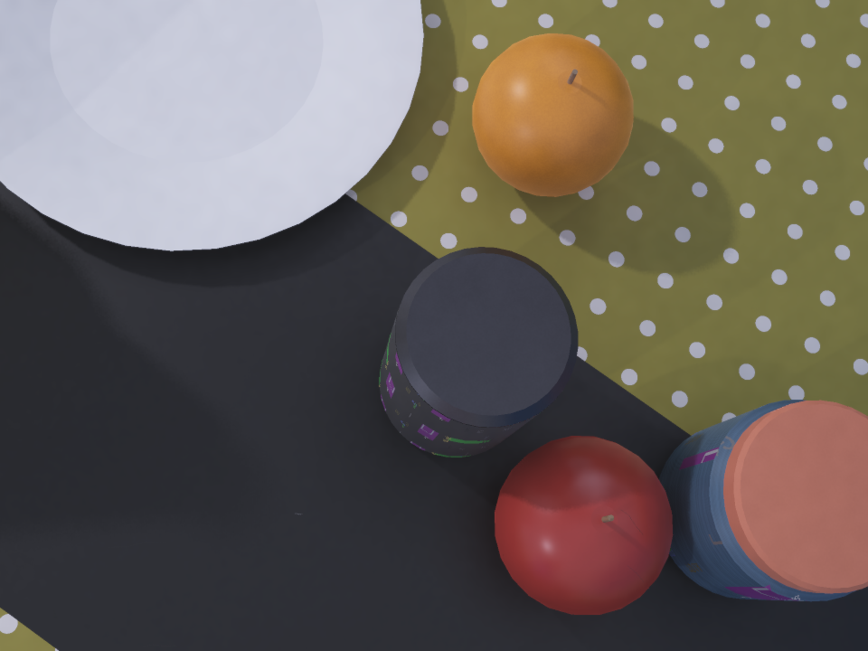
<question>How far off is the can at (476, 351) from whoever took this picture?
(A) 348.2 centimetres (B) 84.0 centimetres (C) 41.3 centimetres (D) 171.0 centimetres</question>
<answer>(C)</answer>
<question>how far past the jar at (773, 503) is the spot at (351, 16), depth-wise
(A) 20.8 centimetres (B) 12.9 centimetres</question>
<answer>(B)</answer>
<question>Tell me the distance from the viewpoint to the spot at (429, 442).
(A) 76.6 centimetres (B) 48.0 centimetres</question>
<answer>(B)</answer>
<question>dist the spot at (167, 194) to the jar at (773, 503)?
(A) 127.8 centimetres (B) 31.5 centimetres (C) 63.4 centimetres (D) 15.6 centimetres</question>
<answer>(B)</answer>
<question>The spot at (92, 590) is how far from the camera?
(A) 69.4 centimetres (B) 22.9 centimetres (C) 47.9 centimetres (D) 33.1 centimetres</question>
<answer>(C)</answer>
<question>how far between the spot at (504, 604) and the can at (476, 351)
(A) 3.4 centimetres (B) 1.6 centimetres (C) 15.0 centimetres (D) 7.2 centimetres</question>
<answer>(C)</answer>
